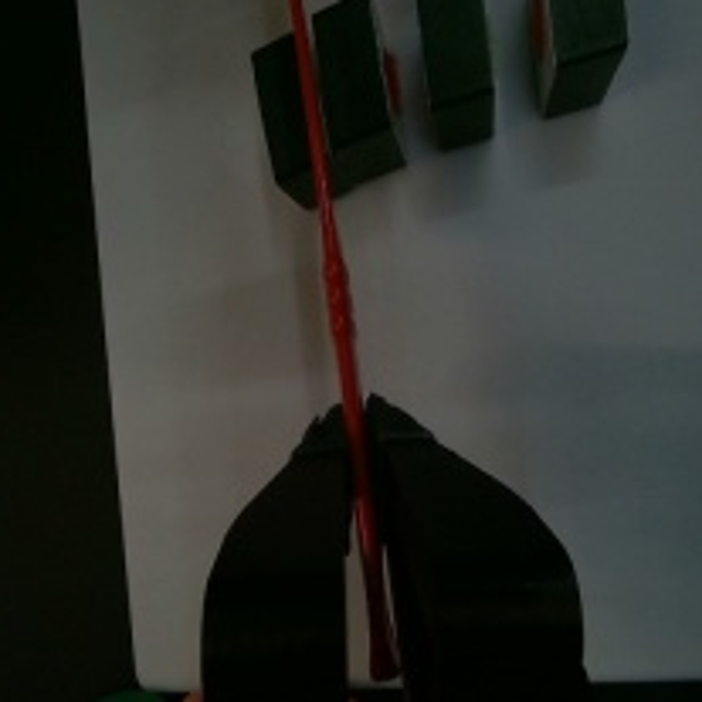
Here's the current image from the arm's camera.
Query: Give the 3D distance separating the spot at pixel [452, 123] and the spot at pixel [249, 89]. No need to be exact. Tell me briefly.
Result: They're about 9 cm apart.
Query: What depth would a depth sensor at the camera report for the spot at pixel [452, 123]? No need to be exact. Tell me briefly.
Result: Approximately 17 cm.
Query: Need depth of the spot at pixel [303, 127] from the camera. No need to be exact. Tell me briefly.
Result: 17 cm or so.
